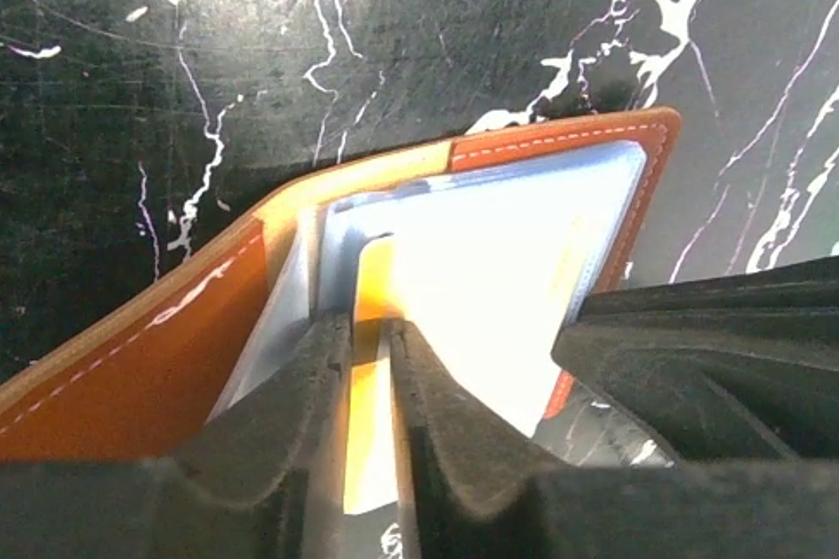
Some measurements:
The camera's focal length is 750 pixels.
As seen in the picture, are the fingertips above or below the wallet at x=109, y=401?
In the picture, the fingertips are above the wallet at x=109, y=401.

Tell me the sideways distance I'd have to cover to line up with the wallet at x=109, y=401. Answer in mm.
40 millimeters left to line up with the wallet at x=109, y=401.

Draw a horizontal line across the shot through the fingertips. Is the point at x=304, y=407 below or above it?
In the shot, the point at x=304, y=407 is below the fingertips.

